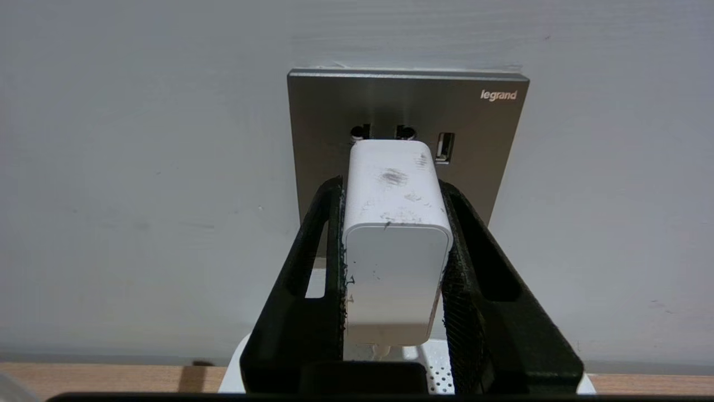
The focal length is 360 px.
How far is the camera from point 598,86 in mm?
131

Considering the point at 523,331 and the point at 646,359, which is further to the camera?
the point at 646,359

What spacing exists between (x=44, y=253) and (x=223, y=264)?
0.307 feet

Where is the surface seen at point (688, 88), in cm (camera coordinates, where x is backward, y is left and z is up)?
(-13.1, -12.1, 4.3)

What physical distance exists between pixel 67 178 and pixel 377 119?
14.1 centimetres

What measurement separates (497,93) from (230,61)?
3.78 inches

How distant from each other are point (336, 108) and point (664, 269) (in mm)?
179

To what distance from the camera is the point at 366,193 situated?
10.1cm

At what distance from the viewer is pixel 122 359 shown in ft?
0.767

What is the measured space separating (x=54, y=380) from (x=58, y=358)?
0.013 meters

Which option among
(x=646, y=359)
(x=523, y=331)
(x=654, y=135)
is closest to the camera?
(x=523, y=331)

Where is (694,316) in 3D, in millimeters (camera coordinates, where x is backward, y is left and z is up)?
(-194, -183, -59)

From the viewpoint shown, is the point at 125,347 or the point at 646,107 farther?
the point at 125,347

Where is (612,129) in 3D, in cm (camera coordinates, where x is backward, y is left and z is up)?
(-13.9, -9.9, 3.0)

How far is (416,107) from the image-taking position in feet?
0.427

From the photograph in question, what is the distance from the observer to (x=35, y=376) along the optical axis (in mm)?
234

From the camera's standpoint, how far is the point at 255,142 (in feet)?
0.485

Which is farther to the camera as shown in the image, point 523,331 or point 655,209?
point 655,209

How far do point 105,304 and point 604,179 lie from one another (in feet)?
0.862

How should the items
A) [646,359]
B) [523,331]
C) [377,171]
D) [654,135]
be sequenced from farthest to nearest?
[646,359] > [654,135] > [377,171] > [523,331]

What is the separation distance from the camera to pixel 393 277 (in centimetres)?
10.4

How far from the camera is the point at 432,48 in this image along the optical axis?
12.6 centimetres

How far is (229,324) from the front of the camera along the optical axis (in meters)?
0.211
